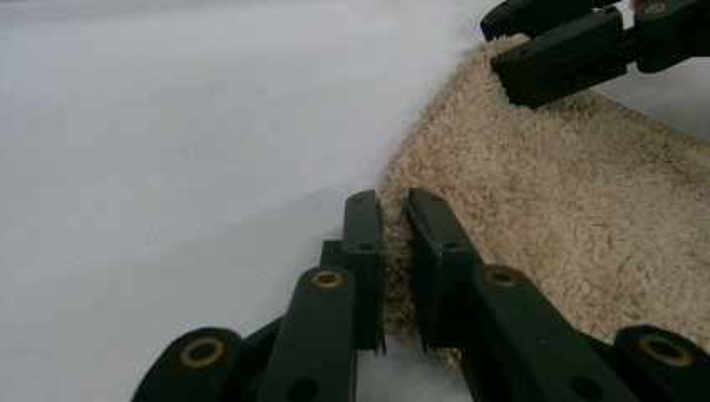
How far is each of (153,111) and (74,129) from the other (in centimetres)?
2.2

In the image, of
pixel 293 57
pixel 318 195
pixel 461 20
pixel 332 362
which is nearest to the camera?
pixel 332 362

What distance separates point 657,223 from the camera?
0.389ft

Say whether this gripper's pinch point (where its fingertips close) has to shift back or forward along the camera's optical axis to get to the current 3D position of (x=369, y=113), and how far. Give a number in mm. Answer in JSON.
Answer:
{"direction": "forward", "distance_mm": 24}

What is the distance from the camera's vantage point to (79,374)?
85 mm

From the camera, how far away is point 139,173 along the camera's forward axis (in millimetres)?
108

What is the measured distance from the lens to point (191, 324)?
0.309ft

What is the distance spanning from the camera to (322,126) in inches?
5.11

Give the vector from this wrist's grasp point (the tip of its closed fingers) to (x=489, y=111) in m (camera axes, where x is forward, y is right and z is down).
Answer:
(0.016, 0.038, -0.040)

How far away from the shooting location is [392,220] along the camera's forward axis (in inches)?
3.88

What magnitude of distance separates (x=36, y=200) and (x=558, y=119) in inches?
6.76

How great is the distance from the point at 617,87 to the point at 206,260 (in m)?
0.201

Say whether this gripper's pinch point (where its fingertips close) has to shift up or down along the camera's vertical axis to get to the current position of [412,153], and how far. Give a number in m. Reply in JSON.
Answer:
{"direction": "up", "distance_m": 0.022}

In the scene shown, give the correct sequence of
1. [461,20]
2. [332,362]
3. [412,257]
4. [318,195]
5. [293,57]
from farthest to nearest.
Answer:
[461,20], [293,57], [318,195], [412,257], [332,362]

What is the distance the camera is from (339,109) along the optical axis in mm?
135

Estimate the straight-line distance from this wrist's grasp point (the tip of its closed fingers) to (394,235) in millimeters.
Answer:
19

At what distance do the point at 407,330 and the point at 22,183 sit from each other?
0.112m

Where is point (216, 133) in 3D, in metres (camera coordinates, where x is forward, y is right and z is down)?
(0.119, -0.046, -0.022)

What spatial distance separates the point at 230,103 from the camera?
126 mm

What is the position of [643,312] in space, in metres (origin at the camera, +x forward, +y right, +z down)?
(0.099, 0.079, 0.030)

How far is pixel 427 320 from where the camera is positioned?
77mm

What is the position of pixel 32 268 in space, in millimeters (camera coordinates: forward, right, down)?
(92, -82, 17)

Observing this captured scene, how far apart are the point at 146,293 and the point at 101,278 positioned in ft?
0.040

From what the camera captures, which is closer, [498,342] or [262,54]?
[498,342]

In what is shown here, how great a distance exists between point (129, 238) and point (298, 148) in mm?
57

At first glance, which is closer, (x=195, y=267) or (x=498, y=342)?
(x=498, y=342)

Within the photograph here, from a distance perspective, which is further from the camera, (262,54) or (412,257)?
(262,54)
